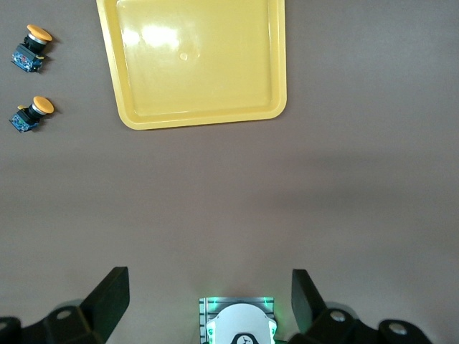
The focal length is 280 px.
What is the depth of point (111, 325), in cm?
12.8
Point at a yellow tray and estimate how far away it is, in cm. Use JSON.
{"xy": [193, 62], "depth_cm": 55.0}
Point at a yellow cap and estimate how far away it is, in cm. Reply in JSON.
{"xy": [36, 30], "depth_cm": 49.9}
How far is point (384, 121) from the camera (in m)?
0.59
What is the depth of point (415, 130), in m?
0.59
